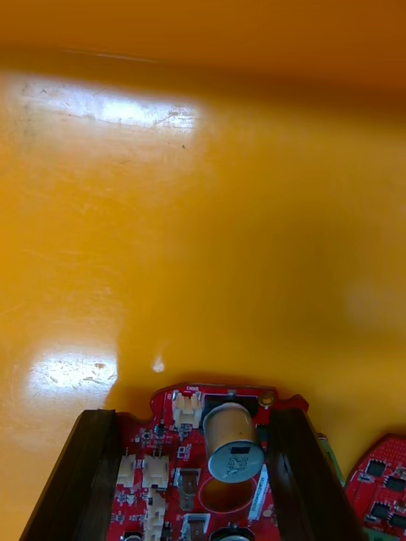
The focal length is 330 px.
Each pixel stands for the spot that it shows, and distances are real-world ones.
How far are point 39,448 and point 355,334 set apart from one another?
123mm

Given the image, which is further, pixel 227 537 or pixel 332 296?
pixel 227 537

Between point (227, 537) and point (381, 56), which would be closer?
point (381, 56)

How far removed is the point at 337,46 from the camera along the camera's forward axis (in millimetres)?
81

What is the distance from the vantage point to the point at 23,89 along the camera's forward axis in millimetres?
88

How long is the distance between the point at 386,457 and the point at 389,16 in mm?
134

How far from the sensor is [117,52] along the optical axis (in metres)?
0.084

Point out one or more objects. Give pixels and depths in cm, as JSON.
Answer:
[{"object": "round red circuit board", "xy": [181, 456], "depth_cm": 10.9}]

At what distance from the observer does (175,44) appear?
0.083 m

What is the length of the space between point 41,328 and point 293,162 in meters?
0.094

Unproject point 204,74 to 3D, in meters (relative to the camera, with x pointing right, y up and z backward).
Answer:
(0.002, 0.048, -0.085)

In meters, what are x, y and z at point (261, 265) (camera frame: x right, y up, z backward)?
(0.020, -0.001, -0.099)

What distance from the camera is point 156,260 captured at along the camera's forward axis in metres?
0.101

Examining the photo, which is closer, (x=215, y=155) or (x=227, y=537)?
(x=215, y=155)

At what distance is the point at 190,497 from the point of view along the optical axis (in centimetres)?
11.3

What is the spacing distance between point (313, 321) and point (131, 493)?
0.084 m

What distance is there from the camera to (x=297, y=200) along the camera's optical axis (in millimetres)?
93

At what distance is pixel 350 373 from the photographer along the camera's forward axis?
0.109 m
